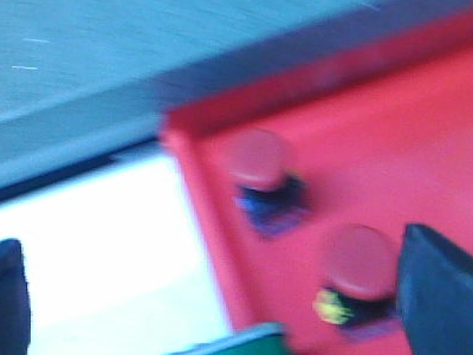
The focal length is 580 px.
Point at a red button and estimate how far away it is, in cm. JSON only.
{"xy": [361, 257], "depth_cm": 28.9}
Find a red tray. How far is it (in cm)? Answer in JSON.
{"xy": [464, 141], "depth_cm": 40.1}
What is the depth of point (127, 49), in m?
0.382
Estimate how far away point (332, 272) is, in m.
0.289
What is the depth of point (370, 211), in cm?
38.4
